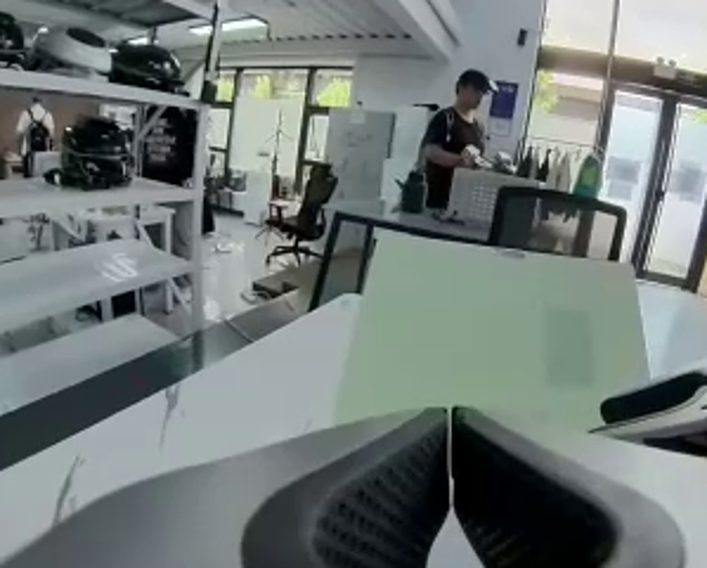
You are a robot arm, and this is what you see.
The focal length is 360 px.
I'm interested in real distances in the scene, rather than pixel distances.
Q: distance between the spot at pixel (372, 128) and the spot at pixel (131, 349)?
4.26 metres
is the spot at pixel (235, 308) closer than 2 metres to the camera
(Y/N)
N
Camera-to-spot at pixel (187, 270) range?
2.21 metres
